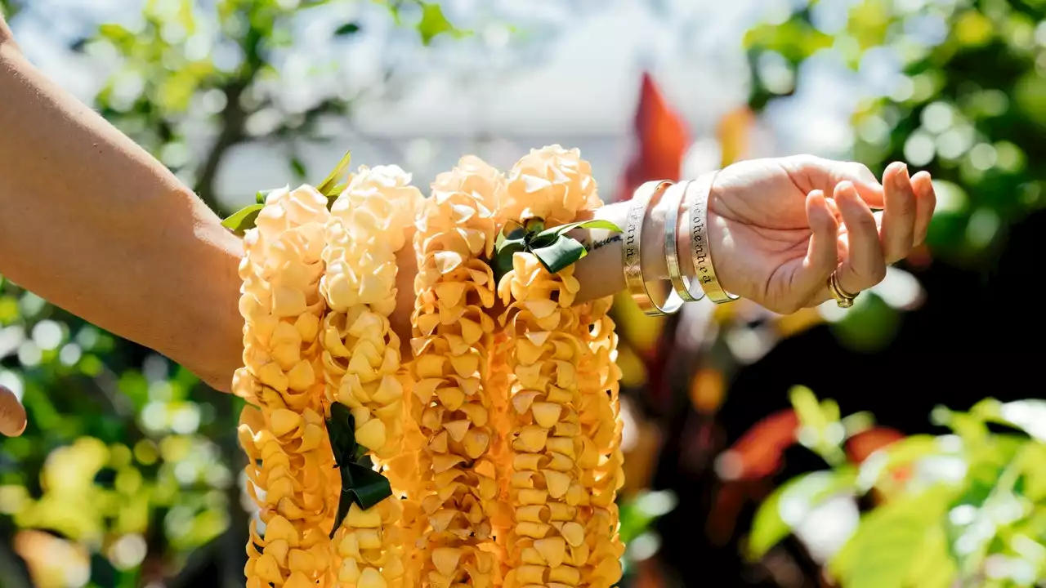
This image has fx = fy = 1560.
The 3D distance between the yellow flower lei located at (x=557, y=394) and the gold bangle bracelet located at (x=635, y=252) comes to 0.08 meters.
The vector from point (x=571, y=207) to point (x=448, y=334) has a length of 0.09 meters.
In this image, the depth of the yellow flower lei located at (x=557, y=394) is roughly 0.77 meters.
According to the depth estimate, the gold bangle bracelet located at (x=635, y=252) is 0.77 meters from the camera.
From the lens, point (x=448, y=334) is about 0.77 meters away.
